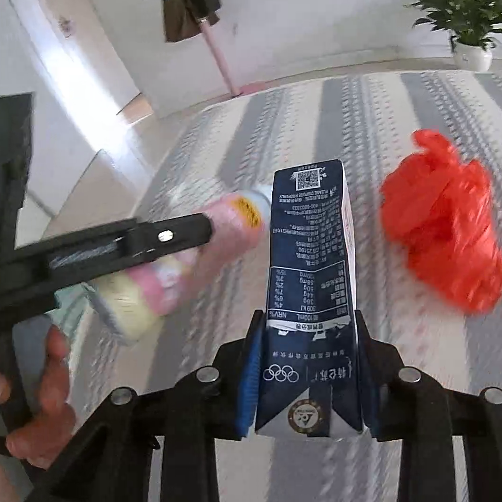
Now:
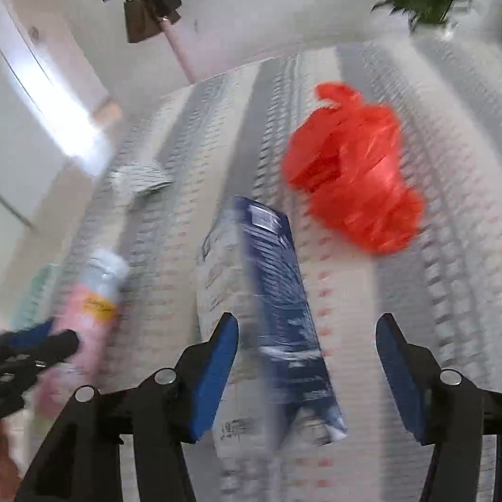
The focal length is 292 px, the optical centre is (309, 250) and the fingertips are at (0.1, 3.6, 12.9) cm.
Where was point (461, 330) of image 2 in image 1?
out of view
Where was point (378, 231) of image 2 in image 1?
[473, 292]
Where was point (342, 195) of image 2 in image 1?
[453, 259]
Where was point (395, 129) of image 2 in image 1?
[490, 188]
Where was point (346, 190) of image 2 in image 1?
[457, 256]
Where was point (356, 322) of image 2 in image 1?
[448, 378]
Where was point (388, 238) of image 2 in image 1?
[480, 299]
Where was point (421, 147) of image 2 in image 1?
[501, 201]
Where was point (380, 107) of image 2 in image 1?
[480, 166]
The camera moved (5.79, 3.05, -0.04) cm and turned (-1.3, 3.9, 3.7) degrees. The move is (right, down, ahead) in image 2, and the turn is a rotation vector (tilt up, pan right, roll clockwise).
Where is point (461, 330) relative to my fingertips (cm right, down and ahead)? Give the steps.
Match in image 1: out of view, so can't triangulate
Estimated depth ~ 14.9 cm
Right of the camera ~ 8.8 cm
Down from the camera ~ 4.6 cm
From the fingertips = (right, down, depth) - fingertips = (8.8, 4.6, 14.9) - (0.1, 3.6, 12.9) = (8.7, 1.0, 2.0) cm
Would closing now pinch that exact spot? no
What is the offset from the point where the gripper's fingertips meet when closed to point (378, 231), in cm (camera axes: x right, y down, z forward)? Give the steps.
Match in image 1: (473, 292)
Lens distortion: too large to triangulate
Estimated depth ~ 18.7 cm
Right of the camera = (x - centre x) * depth / focal length = (378 - 309) * 18.7 / 292 = 4.4 cm
Down from the camera = (y - centre y) * depth / focal length = (231 - 250) * 18.7 / 292 = -1.2 cm
From the fingertips = (right, down, depth) - fingertips = (4.4, -1.2, 18.7) - (0.1, 3.6, 12.9) = (4.3, -4.8, 5.8) cm
Would closing now pinch that exact spot? no
